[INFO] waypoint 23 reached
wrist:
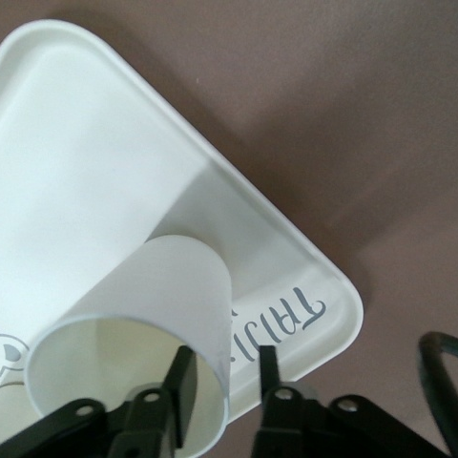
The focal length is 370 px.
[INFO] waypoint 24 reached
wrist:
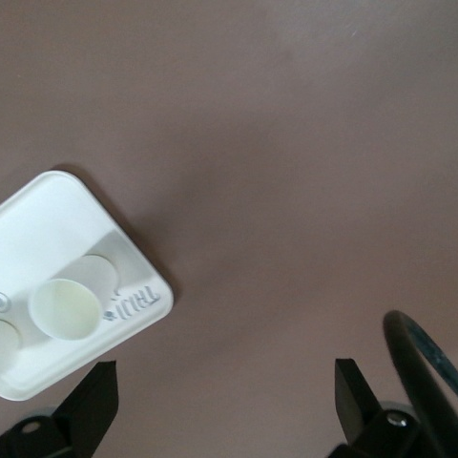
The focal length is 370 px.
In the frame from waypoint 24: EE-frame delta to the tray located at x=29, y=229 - left by 24.8 centimeters / up by 2.9 centimeters / forward by 27.8 centimeters
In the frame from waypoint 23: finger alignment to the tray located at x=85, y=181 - left by 7.3 centimeters / up by 8.1 centimeters
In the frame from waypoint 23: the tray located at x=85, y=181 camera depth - 18.8 centimeters
